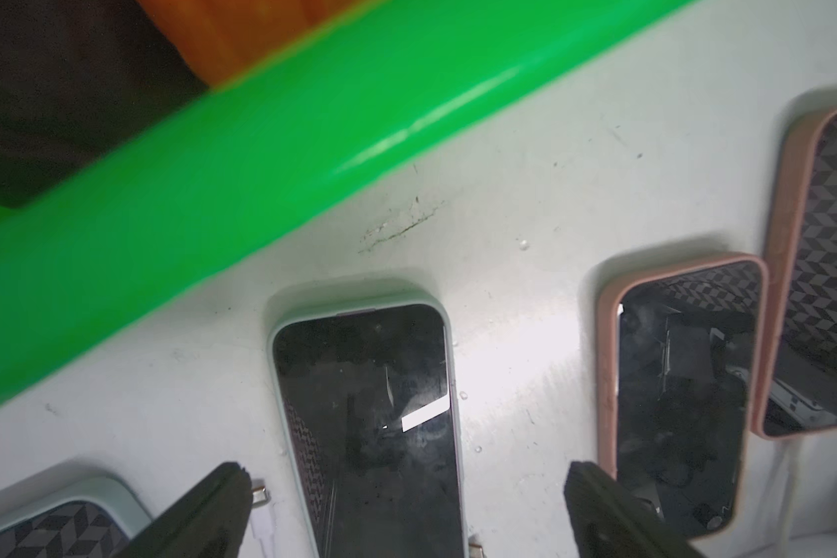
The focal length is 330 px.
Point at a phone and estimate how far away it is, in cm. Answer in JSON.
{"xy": [361, 360], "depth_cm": 14.4}
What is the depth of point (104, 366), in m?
0.137
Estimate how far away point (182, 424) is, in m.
0.146
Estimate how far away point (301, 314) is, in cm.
13.7
